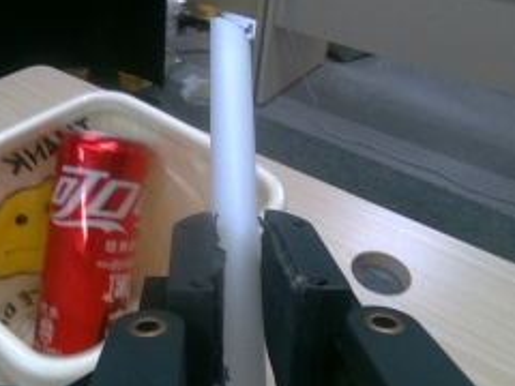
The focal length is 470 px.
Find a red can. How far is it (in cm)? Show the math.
Position in the image: (101, 161)
Edge pixels: (48, 240), (133, 251)
Apparent size = √((133 − 48)² + (251 − 240)²) = 86 px
True size ≈ 5.1 cm
Distance = focal length × true size ÷ apparent size = 470 × 5.1 ÷ 86 = 27.9 cm
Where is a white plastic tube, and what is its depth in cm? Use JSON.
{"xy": [243, 361], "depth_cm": 8.8}
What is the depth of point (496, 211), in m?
1.47
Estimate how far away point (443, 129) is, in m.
1.81
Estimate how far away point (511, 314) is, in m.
0.37
